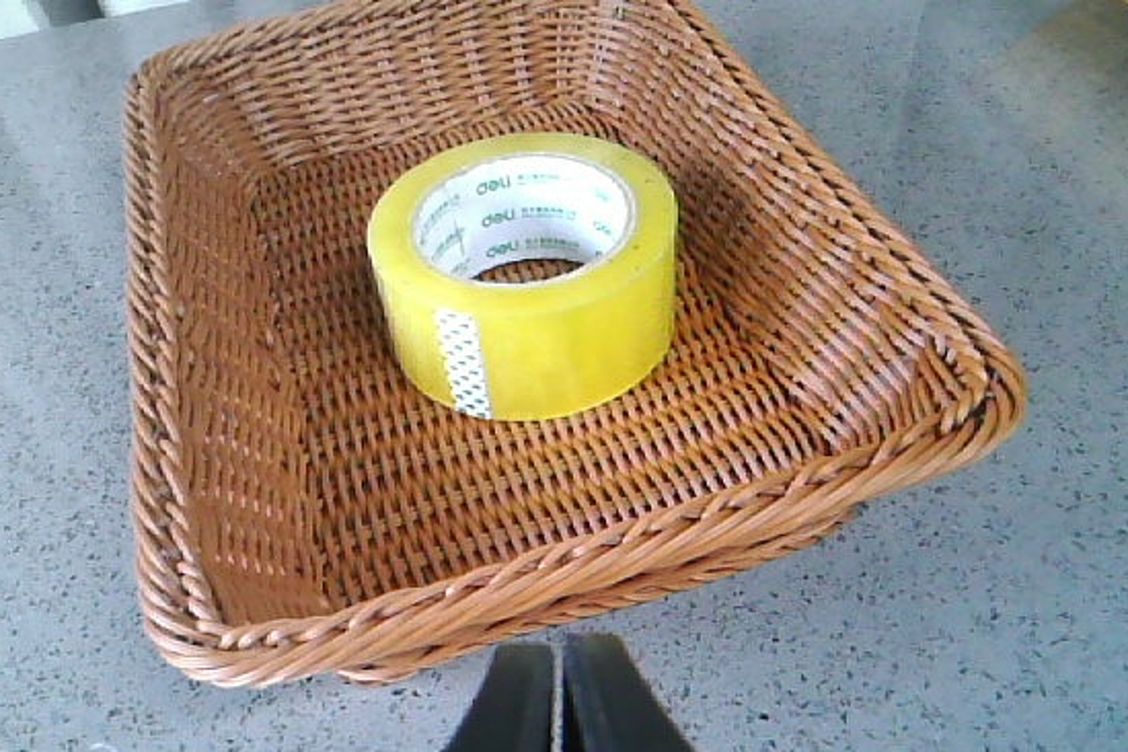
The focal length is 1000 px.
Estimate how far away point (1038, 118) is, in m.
0.476
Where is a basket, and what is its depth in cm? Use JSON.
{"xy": [335, 522], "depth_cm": 32.8}
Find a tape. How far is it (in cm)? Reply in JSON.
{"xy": [531, 350], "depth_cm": 33.0}
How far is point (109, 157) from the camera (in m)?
0.514
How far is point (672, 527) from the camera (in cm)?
25.0
